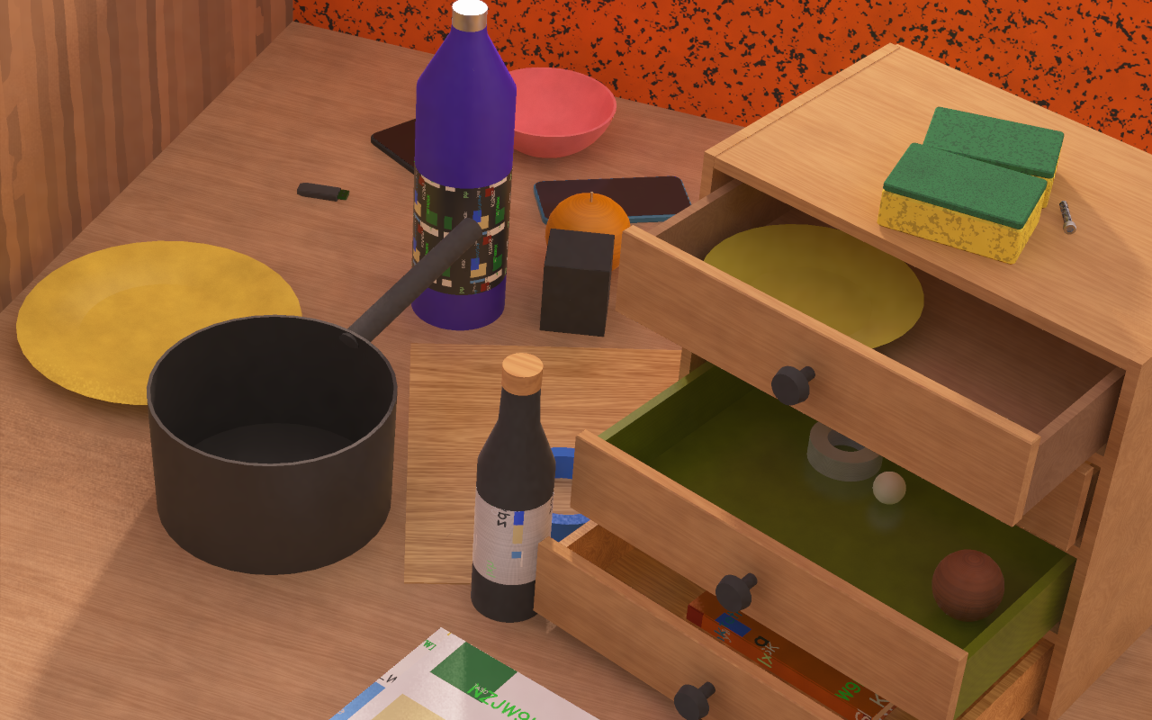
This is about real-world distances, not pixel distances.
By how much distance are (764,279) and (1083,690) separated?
16.04 inches

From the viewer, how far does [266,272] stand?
2129mm

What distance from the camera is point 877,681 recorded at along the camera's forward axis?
160.9 centimetres

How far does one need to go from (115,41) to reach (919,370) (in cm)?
91.2

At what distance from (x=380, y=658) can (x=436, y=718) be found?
0.103 meters

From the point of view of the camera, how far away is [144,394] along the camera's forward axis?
1973mm

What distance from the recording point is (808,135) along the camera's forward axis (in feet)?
5.702

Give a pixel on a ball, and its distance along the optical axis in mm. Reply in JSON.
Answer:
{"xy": [967, 585], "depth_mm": 1647}

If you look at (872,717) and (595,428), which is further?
(595,428)

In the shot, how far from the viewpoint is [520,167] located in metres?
2.335

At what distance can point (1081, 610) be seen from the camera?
166.5 cm

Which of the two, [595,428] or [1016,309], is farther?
[595,428]

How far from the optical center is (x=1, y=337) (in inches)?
80.63

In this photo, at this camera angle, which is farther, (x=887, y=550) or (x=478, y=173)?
(x=478, y=173)

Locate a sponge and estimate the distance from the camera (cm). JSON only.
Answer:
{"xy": [961, 202], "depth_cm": 160.5}

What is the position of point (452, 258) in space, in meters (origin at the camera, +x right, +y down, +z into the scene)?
(-0.107, -0.087, 1.965)

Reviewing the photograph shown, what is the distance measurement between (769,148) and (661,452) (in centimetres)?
26.4

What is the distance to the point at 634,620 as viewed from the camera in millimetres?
1705

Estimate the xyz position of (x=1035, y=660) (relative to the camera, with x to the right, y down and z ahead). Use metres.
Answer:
(0.342, 0.223, 1.692)
